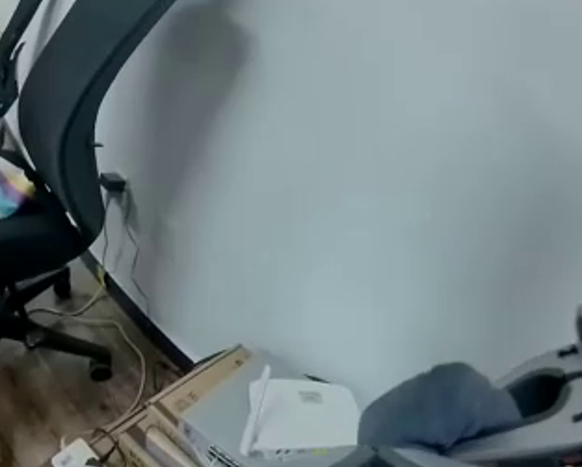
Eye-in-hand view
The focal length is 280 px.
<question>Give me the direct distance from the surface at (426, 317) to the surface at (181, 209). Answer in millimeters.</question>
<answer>roughly 582 mm</answer>
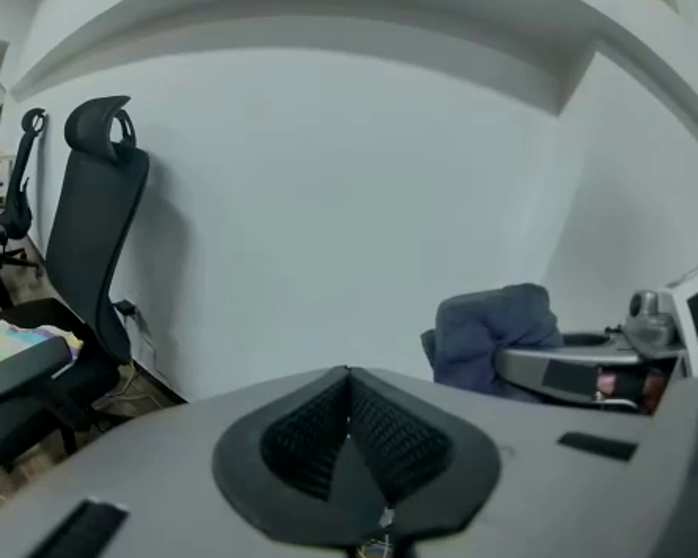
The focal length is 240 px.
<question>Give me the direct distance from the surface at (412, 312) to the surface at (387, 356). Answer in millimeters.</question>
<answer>roughly 133 mm</answer>
